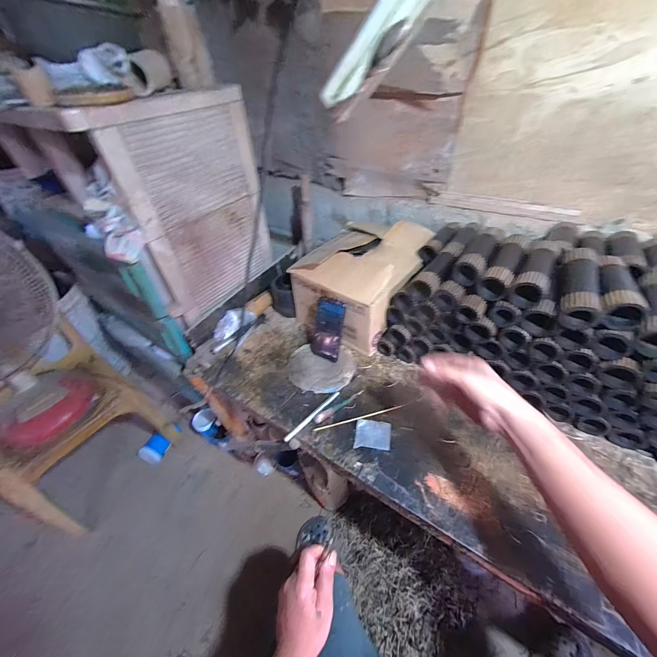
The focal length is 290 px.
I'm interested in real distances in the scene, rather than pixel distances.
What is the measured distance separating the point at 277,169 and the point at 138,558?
142.7cm

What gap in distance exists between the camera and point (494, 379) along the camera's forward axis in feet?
1.353

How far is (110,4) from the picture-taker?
0.539m

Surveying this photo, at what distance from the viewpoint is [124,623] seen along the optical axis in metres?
0.843

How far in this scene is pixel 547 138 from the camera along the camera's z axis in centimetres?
67.6

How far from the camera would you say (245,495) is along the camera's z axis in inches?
40.88

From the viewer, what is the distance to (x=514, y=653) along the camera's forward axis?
2.350 feet

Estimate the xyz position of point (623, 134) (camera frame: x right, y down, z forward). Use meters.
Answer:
(0.607, -0.398, 0.606)

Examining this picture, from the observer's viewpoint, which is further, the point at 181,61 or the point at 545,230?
the point at 545,230

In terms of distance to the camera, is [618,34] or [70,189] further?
[70,189]

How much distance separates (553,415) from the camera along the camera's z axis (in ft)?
2.047

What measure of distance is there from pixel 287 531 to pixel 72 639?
0.632 meters

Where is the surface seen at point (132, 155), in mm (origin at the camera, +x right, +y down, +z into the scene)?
(-370, -328, 558)

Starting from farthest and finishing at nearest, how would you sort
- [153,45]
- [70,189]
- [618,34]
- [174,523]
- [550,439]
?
1. [174,523]
2. [70,189]
3. [153,45]
4. [618,34]
5. [550,439]

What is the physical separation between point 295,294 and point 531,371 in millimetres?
586

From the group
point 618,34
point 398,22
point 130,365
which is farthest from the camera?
point 130,365

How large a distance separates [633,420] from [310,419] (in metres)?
0.609

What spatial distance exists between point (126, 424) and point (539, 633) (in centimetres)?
158.4

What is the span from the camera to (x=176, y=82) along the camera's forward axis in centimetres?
66.1

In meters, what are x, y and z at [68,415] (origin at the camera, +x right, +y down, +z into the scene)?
(-0.783, 0.262, 0.887)

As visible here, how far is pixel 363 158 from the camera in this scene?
89.7 cm

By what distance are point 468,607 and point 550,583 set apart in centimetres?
50.8

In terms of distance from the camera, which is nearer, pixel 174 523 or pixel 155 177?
pixel 155 177
